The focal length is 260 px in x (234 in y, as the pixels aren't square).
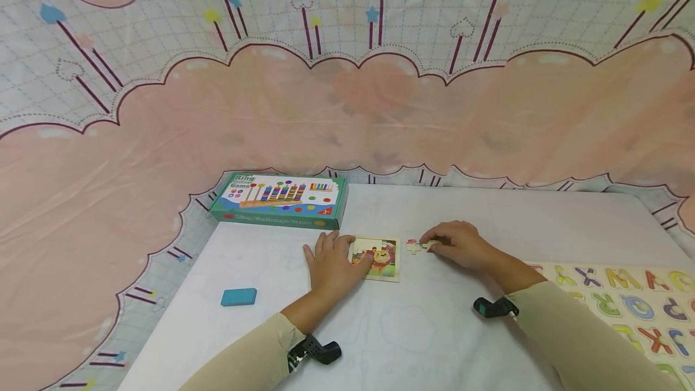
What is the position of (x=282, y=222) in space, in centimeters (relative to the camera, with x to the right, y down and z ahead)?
(-16.7, 6.9, 60.3)

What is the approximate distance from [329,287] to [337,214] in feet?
0.637

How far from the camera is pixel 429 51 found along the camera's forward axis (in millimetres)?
408

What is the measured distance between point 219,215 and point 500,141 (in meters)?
0.659

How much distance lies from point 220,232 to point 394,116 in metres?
0.500

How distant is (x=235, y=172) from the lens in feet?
2.281

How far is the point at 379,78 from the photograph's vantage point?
1.497 ft

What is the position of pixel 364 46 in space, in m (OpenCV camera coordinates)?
(0.016, -0.264, 0.417)

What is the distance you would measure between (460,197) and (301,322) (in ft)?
1.558

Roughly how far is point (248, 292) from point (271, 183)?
287 mm

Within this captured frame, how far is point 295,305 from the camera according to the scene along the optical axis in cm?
42.8

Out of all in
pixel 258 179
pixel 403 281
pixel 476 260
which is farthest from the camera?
pixel 258 179

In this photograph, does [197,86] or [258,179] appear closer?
[197,86]

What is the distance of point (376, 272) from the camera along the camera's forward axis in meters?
0.524

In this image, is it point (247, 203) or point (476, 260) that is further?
point (247, 203)

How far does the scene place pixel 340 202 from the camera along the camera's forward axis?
0.621m

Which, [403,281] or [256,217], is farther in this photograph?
[256,217]

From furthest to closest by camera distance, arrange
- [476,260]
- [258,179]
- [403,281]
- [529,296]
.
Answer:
[258,179] > [403,281] > [476,260] > [529,296]

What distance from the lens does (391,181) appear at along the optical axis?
0.685 m

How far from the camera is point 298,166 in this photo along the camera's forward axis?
0.682 m

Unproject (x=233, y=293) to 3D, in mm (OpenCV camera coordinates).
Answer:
(-230, 205, 496)

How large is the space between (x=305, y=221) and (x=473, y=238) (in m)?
0.353

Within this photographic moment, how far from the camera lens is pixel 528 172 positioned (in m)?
0.613
